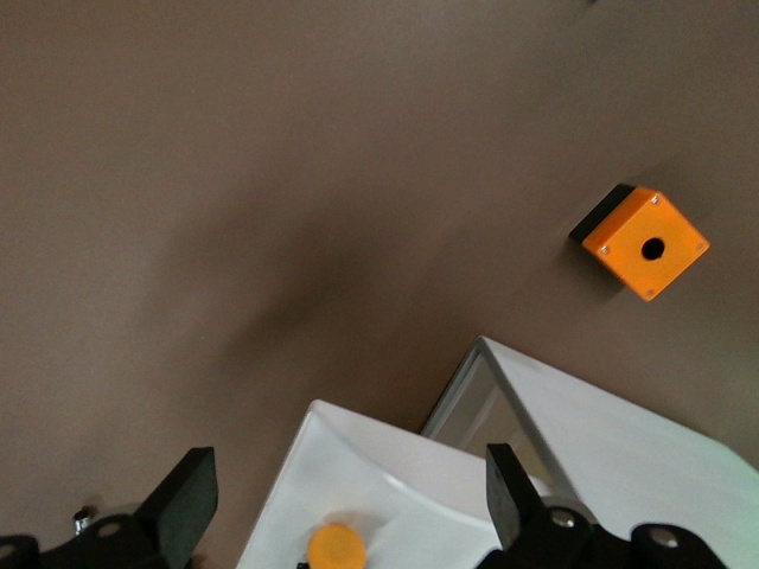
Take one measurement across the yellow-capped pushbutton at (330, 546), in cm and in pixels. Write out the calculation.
True span: about 3.5 cm
Edges: (308, 546), (363, 546)
Apparent span = 363 - 308 = 55 px
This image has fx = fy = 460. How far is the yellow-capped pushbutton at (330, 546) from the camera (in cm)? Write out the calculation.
Depth = focal length * true span / apparent span = 460 * 3.5 / 55 = 29.3 cm
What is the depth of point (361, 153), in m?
0.440
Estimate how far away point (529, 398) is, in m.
0.392
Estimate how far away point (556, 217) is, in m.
0.466
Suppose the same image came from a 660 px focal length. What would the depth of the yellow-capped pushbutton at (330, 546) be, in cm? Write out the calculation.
Depth = focal length * true span / apparent span = 660 * 3.5 / 55 = 42.0 cm
